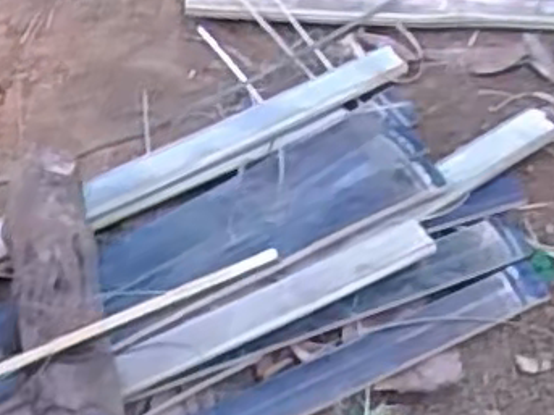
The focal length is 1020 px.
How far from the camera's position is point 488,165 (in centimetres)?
70.8

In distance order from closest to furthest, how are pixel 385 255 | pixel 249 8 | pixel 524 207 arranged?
pixel 385 255 → pixel 524 207 → pixel 249 8

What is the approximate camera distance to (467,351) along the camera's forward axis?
640mm

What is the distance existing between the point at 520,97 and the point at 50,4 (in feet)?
1.214

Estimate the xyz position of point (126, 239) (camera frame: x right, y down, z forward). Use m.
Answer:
(-0.097, 0.021, 0.673)

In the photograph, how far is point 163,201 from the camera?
0.691m

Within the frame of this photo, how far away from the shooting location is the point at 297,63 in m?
0.760

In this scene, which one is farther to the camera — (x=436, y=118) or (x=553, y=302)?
(x=436, y=118)

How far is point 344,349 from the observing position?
63.4 cm

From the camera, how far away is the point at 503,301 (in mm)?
652

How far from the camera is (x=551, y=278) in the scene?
66.3 centimetres

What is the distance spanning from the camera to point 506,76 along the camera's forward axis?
753mm

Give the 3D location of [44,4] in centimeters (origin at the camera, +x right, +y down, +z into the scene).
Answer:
(-18.1, -15.9, 80.0)

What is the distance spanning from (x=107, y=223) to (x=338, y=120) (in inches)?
7.01

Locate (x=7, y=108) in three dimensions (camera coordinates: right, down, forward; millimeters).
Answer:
(-197, -73, 757)

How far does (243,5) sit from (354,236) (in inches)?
8.93

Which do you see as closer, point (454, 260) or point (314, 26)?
point (454, 260)

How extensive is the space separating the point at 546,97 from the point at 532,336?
192 mm

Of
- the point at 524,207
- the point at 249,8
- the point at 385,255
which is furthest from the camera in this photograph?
the point at 249,8

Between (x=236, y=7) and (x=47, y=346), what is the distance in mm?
334

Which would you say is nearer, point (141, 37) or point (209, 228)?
point (209, 228)

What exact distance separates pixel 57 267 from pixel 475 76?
1.131 ft

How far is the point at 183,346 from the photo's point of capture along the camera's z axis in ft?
2.014
